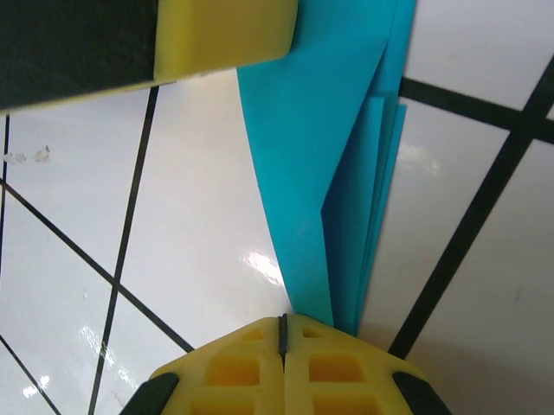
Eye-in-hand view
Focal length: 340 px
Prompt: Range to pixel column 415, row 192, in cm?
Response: 7

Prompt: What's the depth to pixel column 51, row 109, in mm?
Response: 146

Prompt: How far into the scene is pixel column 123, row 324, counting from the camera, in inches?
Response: 5

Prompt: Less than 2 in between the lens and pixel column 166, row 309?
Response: no

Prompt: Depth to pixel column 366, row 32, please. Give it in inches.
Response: 3

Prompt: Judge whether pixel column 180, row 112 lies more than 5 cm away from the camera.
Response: yes

